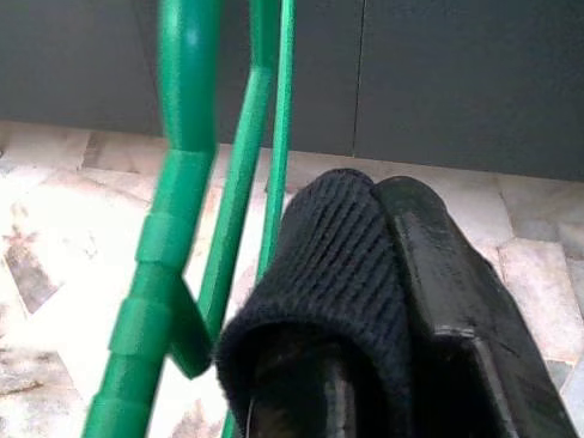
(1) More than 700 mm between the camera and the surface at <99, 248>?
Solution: Yes
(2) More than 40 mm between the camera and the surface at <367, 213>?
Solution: Yes
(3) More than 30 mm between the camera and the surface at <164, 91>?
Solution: Yes
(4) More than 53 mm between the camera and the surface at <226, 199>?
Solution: Yes
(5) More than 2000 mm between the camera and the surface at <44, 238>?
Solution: No
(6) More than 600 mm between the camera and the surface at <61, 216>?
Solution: Yes
